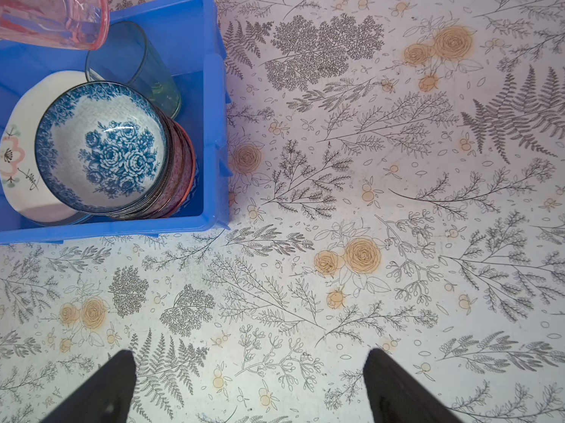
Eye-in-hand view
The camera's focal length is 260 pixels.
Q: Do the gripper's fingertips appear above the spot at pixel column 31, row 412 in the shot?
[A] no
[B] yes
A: B
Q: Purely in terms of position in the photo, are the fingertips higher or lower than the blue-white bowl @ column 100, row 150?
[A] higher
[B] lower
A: B
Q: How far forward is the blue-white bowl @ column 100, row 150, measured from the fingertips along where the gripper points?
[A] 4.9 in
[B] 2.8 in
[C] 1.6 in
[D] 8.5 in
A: D
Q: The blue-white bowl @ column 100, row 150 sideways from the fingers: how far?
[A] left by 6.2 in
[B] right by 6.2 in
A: A
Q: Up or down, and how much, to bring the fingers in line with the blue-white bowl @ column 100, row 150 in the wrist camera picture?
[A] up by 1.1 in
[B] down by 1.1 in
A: A
